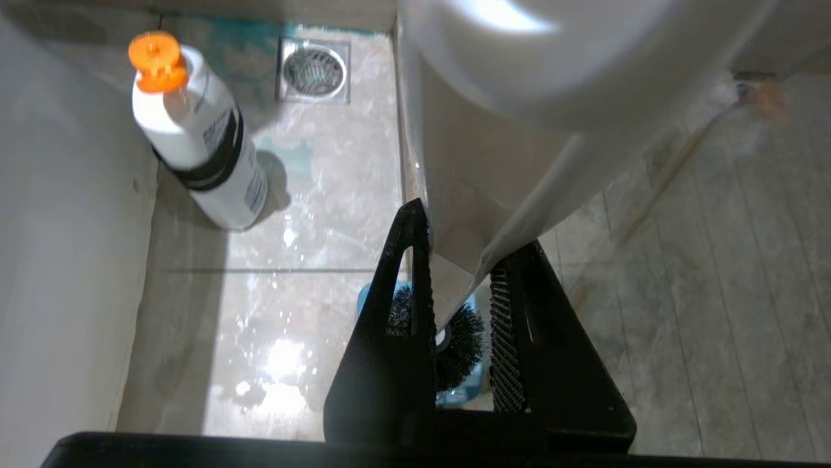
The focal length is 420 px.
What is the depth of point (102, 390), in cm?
40.2
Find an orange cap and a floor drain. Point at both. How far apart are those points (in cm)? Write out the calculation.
Orange cap: pixel (154, 52), depth ≈ 27.2 cm
Floor drain: pixel (315, 59), depth ≈ 59.7 cm
Offset across the image ≈ 13.2 cm
Depth offset = 59.7 − 27.2 = 32.5 cm
Straight-line distance = √(offset across the image² + depth offset²) = √(13.2² + 32.5²) = 35.1 cm
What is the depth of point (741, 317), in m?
0.57
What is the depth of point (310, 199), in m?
0.54
